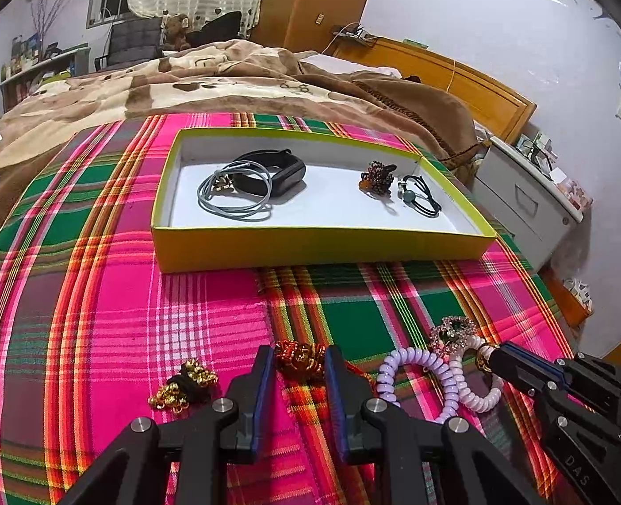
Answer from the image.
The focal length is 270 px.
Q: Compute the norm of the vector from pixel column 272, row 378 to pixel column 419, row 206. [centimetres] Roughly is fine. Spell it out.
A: Twenty-three centimetres
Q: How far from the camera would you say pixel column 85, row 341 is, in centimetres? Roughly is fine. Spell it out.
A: Ten centimetres
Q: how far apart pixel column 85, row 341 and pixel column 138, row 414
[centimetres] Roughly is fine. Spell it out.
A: Five centimetres
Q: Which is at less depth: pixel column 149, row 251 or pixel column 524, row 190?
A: Pixel column 149, row 251
